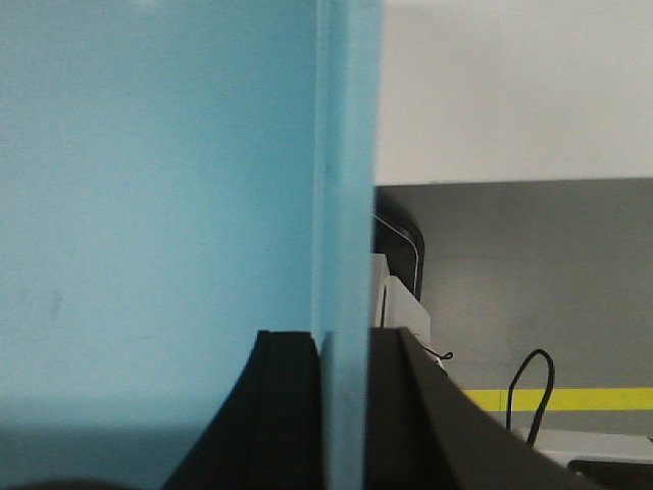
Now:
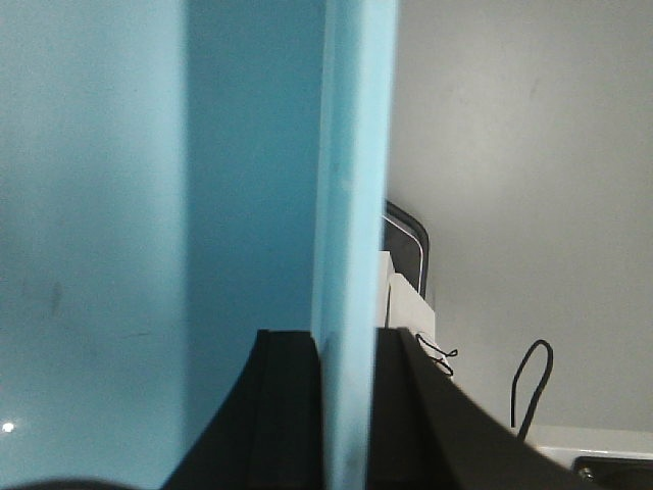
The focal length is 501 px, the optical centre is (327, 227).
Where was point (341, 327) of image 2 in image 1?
moved
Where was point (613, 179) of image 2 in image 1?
[608, 183]
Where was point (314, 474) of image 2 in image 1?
on the gripper
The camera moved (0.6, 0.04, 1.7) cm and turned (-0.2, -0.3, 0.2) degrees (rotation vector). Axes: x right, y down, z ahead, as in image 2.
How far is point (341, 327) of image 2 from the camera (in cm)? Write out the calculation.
Match in image 1: it moved, so can't triangulate
Depth by eye ~ 9.8 cm
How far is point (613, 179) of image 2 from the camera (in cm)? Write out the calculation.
Match in image 1: (608, 183)
Lens distortion: small
Corrected for the turn = (608, 183) rotated by (0.2, 0.3, -0.2) degrees = (611, 180)
Shift in x = 611 - 613 = -2 px, too small to triangulate
Depth by eye ~ 98.1 cm
